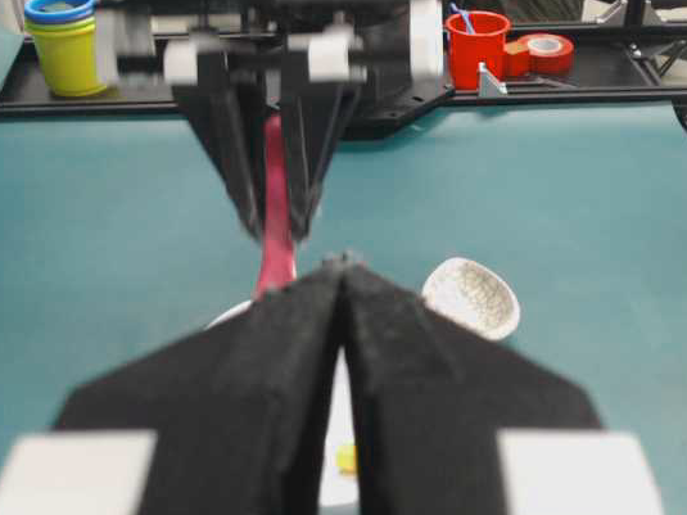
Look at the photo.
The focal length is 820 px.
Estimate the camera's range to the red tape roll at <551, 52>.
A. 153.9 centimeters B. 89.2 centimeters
B. 89.2 centimeters

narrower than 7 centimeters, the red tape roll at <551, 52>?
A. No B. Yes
B. Yes

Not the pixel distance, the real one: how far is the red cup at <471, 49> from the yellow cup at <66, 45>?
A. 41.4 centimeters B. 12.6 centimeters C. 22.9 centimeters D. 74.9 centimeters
A. 41.4 centimeters

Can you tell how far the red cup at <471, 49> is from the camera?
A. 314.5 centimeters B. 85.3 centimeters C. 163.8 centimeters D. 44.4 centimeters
B. 85.3 centimeters

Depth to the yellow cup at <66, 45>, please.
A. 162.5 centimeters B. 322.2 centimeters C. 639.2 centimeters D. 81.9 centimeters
D. 81.9 centimeters

